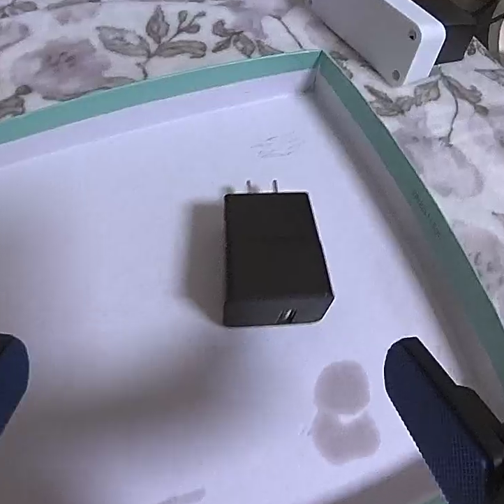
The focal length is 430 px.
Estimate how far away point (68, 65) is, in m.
0.276
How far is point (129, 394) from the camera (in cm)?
16.2
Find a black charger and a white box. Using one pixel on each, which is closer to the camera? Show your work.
Black charger: pixel (276, 258), depth ≈ 16.3 cm
White box: pixel (377, 28), depth ≈ 25.2 cm
Compare the depths: 16.3 < 25.2
Closer to the camera: black charger
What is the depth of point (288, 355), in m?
0.170
